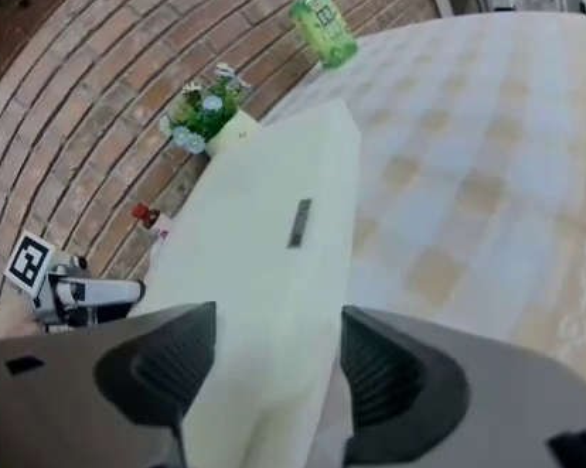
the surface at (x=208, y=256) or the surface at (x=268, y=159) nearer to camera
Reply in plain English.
The surface at (x=208, y=256) is closer to the camera.

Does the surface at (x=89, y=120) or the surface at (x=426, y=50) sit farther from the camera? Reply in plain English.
The surface at (x=89, y=120), I'd say.

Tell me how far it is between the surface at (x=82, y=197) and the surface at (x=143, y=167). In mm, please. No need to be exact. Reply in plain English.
That's roughly 158 millimetres.

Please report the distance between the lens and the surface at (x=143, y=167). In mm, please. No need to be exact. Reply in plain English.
Looks like 389 millimetres.

